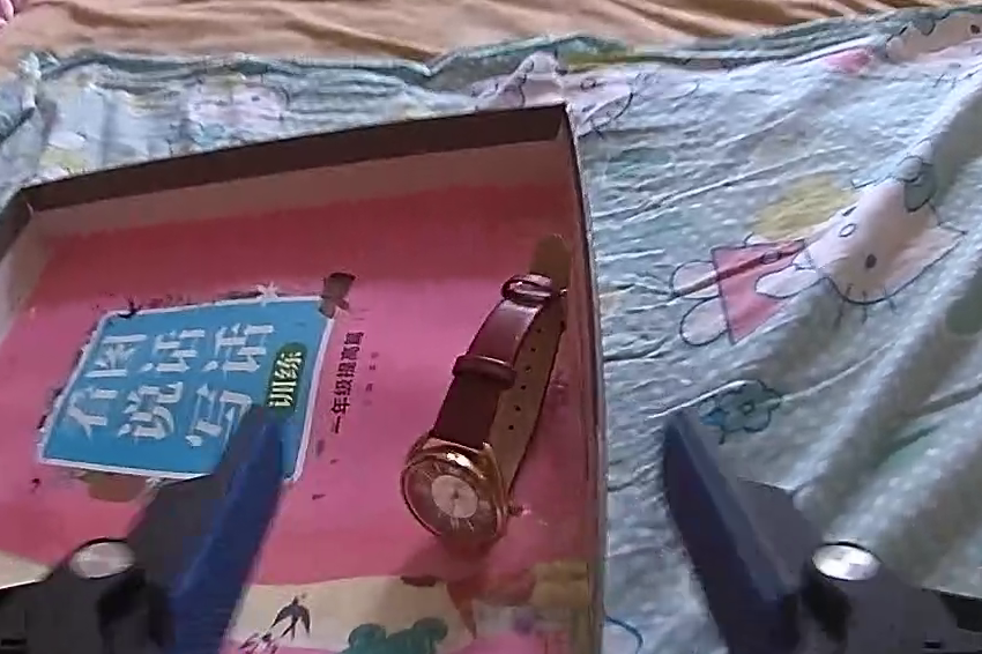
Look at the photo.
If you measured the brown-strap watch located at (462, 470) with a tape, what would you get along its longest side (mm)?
I'd say 83 mm.

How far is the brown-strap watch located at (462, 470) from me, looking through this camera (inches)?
7.2 in or so.

